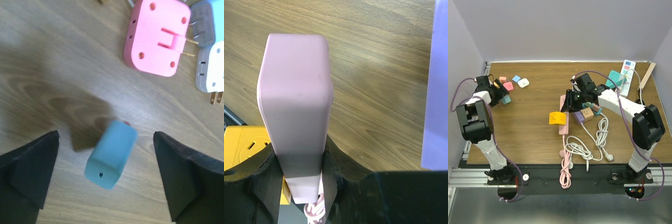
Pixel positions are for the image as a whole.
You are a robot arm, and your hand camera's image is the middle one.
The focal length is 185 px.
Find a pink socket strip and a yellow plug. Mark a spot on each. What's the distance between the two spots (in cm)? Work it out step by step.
Pink socket strip: at (295, 107), depth ≈ 7.5 cm
Yellow plug: at (246, 149), depth ≈ 15.5 cm
Offset across the image ≈ 5.8 cm
Depth offset = 15.5 − 7.5 = 8.0 cm
Distance = √(offset across the image² + depth offset²) = √(5.8² + 8.0²) = 9.9 cm
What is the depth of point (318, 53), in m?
0.081
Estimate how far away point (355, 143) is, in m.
0.271
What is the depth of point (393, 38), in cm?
18.5
